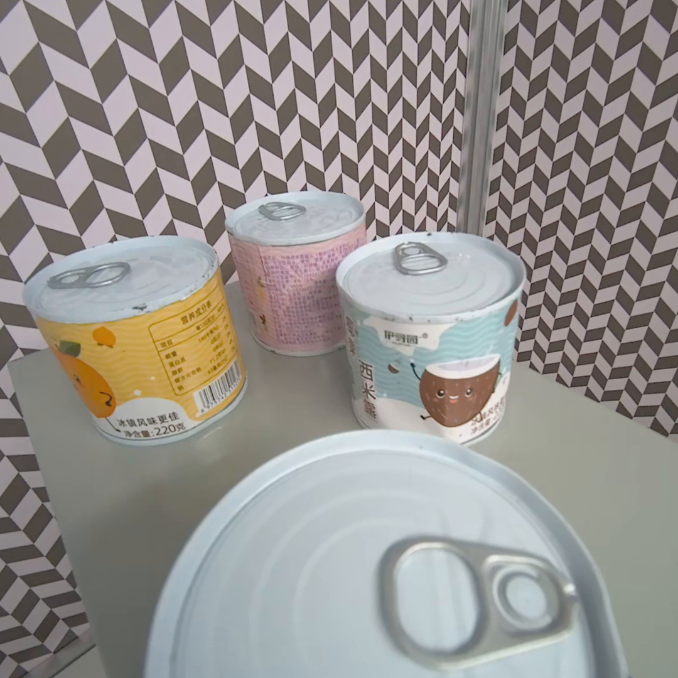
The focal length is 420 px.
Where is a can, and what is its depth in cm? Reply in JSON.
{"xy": [129, 306], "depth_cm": 15.8}
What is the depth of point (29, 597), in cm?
42.8
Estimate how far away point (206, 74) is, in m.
0.353
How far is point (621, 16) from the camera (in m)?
0.456
